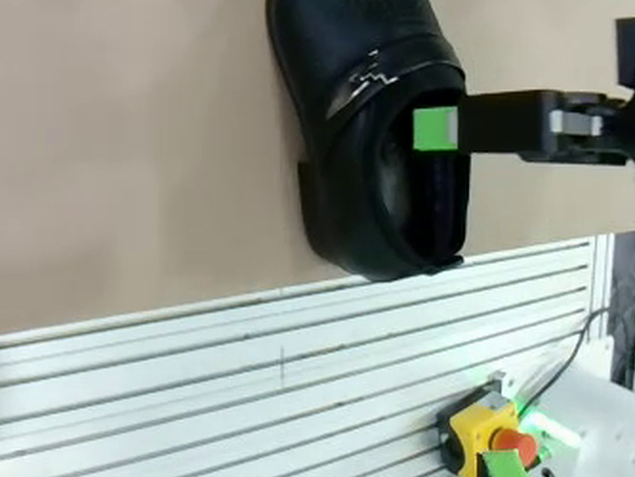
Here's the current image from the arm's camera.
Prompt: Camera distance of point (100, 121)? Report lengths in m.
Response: 0.367 m

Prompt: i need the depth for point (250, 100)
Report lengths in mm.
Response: 419 mm

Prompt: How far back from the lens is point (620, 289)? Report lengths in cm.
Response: 230.7 cm

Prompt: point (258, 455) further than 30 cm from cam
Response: yes

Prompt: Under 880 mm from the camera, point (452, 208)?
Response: yes

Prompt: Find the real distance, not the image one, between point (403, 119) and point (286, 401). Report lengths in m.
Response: 0.343 m

